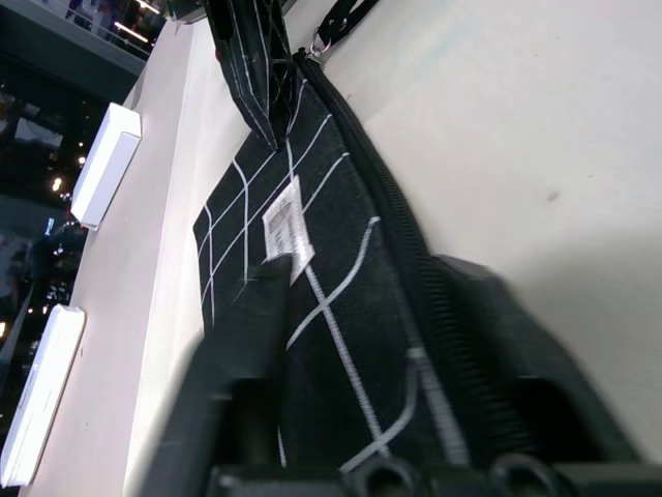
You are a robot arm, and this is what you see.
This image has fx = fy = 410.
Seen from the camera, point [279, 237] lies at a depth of 16.6 cm.
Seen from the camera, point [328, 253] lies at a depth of 13.6 cm.
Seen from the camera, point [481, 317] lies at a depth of 8.7 cm.
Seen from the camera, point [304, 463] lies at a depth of 11.5 cm.
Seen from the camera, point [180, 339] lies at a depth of 24.1 cm.
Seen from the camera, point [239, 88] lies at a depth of 18.5 cm.
